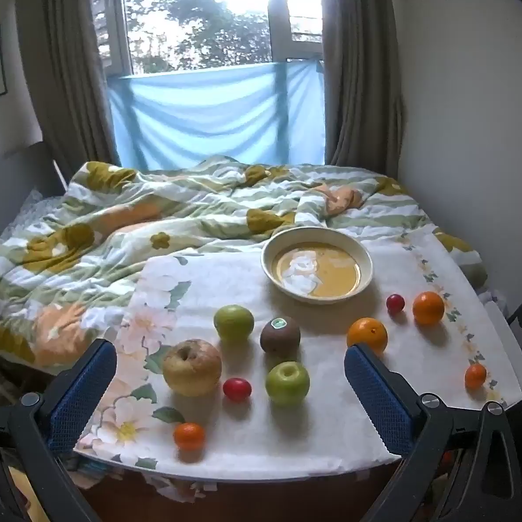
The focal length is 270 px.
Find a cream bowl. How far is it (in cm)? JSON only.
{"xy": [286, 240], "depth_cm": 51.6}
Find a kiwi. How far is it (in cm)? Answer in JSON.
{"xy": [281, 336], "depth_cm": 32.9}
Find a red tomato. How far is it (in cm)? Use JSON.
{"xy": [237, 389], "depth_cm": 29.3}
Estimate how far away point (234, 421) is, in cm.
28.1
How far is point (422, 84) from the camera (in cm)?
84.1
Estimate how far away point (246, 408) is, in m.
0.29
